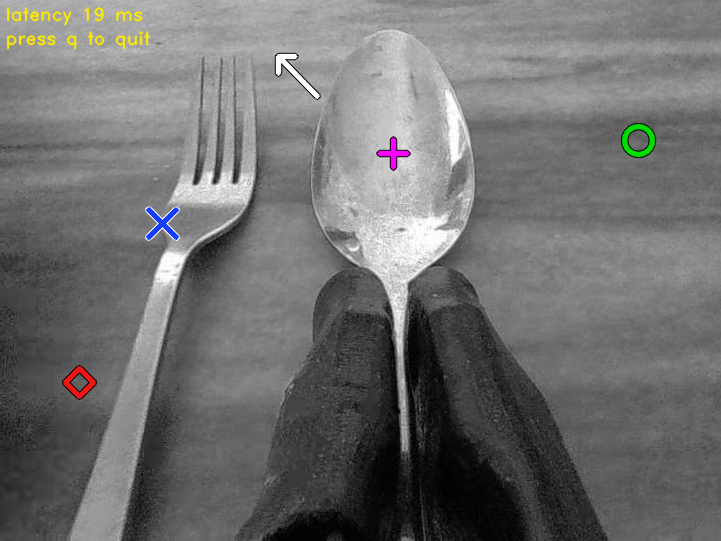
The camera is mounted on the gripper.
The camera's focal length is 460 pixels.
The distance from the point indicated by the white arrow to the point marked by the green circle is 111 millimeters.
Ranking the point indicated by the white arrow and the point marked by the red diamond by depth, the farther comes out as the point indicated by the white arrow.
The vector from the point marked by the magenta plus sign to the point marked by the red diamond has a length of 90 millimeters.
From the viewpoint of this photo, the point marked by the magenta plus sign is 118 millimeters away.
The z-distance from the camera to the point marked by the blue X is 110 millimeters.
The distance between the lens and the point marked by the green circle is 118 millimeters.
